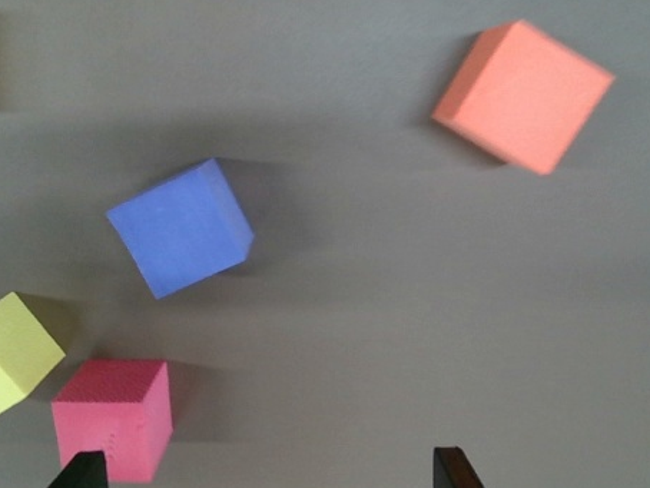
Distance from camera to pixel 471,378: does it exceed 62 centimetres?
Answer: no
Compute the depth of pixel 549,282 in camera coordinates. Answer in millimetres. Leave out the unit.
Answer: 391
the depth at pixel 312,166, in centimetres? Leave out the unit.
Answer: 36.8
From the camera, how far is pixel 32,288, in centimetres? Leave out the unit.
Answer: 38.8
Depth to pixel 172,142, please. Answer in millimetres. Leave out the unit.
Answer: 362
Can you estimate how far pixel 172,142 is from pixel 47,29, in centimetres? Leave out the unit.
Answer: 10.2
